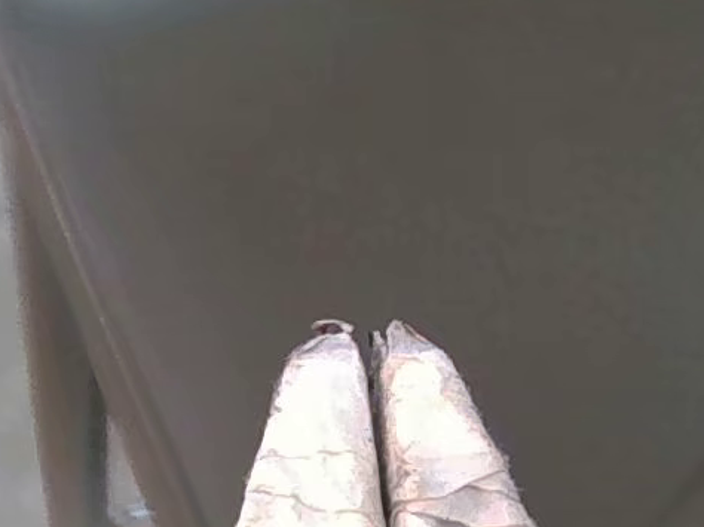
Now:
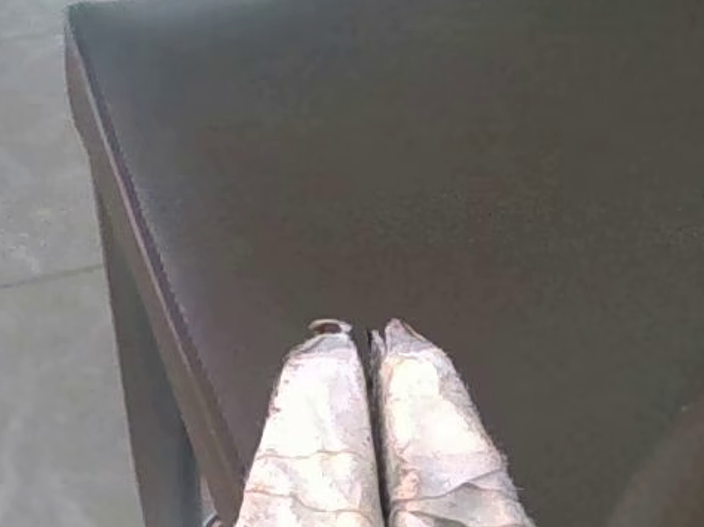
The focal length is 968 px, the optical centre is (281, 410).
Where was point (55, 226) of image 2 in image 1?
out of view
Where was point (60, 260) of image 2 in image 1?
out of view
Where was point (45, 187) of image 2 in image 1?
out of view
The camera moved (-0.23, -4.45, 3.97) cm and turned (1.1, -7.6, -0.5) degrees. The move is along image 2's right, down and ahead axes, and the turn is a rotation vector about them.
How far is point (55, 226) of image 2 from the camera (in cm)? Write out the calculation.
Same point in image 1: out of view, so can't triangulate
Depth by eye ~ 123.6 cm
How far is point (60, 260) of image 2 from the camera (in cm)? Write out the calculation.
Same point in image 1: out of view, so can't triangulate
Depth by eye ~ 119.1 cm
